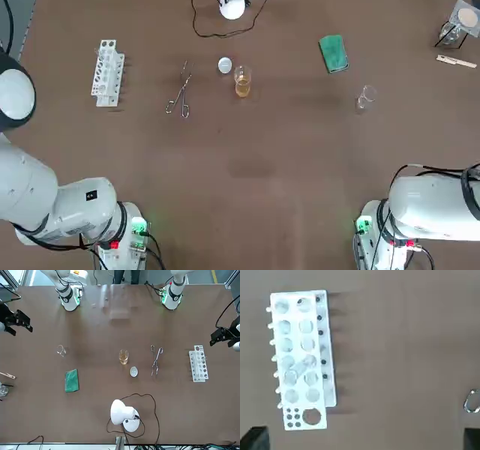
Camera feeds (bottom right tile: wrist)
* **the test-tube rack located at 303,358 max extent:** 8.8 inches.
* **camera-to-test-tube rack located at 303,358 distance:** 20.5 inches.
